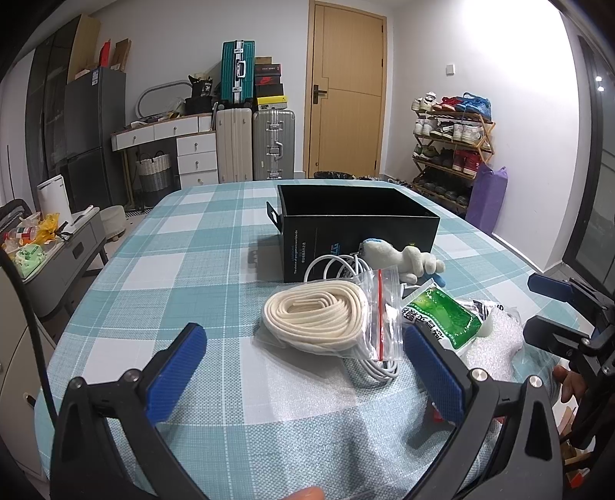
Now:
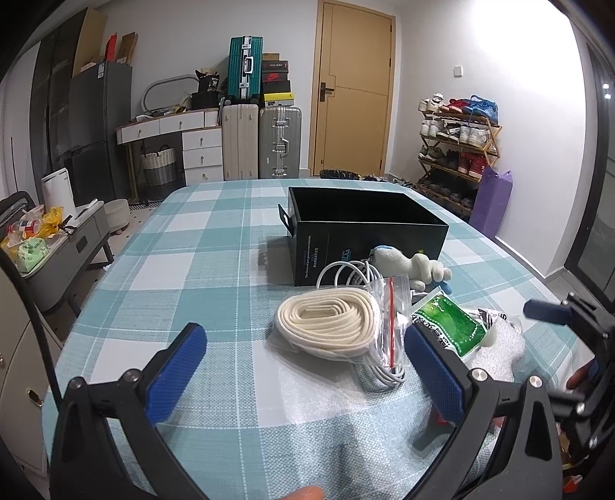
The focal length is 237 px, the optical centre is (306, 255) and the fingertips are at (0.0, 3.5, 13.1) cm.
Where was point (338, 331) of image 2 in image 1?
[325, 325]
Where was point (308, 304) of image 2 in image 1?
[296, 298]
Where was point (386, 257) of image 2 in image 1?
[375, 250]
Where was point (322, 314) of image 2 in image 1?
[309, 308]
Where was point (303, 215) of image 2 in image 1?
[290, 210]
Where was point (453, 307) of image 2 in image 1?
[447, 299]
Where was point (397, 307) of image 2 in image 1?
[386, 298]
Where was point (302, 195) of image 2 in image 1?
[290, 192]
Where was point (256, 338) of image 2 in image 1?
[244, 334]
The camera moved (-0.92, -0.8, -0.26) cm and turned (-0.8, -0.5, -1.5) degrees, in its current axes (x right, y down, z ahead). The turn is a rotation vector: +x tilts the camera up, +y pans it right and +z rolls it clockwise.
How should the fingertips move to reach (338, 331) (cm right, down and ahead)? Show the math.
In image 1: (325, 325)
Lens distortion: small
Without the rotation = (325, 325) rotated by (0.8, 0.5, 1.5) degrees = (325, 322)
Disparity in x = 325 - 338 = -13 px
Pixels from centre = 325 - 306 = 19 px
Depth = (focal length × move right - pixels from centre × move ahead) / disparity = (237 × (-0.92) - 19 × (-0.26)) / (-13) = (-218.04 - (-4.94)) / (-13) = -213.1 / (-13) = 16.4 cm
Right of the camera ≈ 2.3 cm
Down from the camera ≈ 5.5 cm
Offset = (right, down, depth) - fingertips = (2.3, 5.5, 16.4) - (0.0, 3.5, 13.1) = (2.3, 2.0, 3.3) cm
Between the fingers? no
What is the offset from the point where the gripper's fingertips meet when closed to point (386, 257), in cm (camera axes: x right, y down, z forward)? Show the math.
In image 1: (375, 250)
Lens distortion: small
Without the rotation = (375, 250) rotated by (0.8, 0.5, 1.5) degrees = (377, 249)
Disparity in x = 377 - 386 = -9 px, too small to triangulate
Estimated depth ≈ 21.9 cm
Right of the camera ≈ 7.7 cm
Down from the camera ≈ 0.2 cm
Offset = (right, down, depth) - fingertips = (7.7, 0.2, 21.9) - (0.0, 3.5, 13.1) = (7.7, -3.3, 8.8) cm
Between the fingers? no
